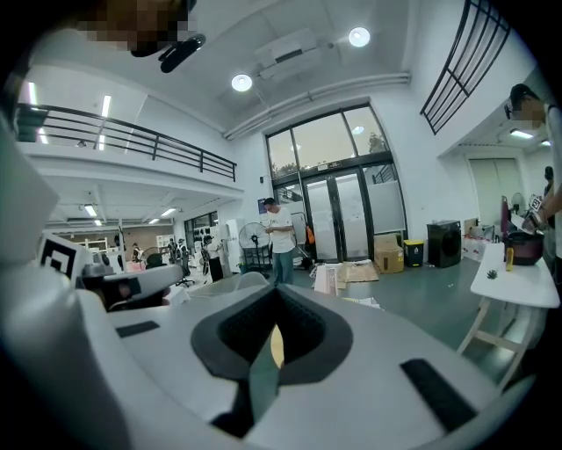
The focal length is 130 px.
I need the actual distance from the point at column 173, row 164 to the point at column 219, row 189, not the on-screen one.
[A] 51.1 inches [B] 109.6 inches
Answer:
A
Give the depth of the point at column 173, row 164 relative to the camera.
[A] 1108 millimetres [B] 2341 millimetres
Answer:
B
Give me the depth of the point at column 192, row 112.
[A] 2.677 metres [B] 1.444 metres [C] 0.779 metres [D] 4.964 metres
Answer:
A
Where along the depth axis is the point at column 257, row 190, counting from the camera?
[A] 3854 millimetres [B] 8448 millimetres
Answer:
A
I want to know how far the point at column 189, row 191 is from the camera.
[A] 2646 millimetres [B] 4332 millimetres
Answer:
A
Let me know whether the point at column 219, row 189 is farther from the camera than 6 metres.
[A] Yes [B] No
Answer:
B
